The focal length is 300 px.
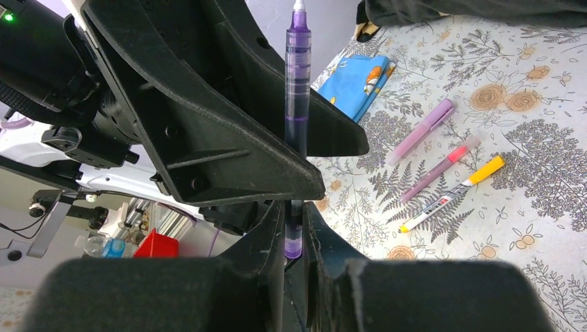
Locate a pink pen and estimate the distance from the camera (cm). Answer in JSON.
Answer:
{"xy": [444, 166], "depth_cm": 37.5}

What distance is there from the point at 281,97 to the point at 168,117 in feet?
0.18

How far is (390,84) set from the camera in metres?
0.52

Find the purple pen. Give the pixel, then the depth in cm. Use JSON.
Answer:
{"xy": [299, 83], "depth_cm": 11.3}

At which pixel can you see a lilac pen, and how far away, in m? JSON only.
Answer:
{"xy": [422, 131], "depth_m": 0.412}

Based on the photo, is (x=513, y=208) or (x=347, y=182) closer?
(x=513, y=208)

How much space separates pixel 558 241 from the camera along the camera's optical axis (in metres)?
0.27

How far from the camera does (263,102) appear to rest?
6.47 inches

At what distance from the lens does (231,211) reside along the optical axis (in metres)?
0.48

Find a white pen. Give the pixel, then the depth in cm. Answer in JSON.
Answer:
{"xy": [435, 207], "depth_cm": 36.3}

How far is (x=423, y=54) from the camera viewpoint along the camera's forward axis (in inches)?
19.35

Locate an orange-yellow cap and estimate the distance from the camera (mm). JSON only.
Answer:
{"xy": [489, 169], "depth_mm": 333}

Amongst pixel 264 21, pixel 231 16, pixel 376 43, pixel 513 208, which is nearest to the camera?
pixel 231 16

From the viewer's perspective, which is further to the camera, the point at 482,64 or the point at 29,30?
the point at 482,64

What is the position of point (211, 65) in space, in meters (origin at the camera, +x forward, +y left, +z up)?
(0.161, 0.046, 0.056)

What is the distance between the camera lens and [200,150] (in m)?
0.14

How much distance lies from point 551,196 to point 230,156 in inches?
12.70

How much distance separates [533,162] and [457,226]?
0.333 ft

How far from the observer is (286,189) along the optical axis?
4.96 inches

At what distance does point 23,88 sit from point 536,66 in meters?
0.49

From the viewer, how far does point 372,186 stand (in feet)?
1.48

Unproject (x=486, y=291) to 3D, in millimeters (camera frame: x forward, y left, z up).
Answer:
(32, -20, -13)

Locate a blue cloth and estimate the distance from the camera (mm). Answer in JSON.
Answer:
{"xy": [352, 73], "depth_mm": 580}
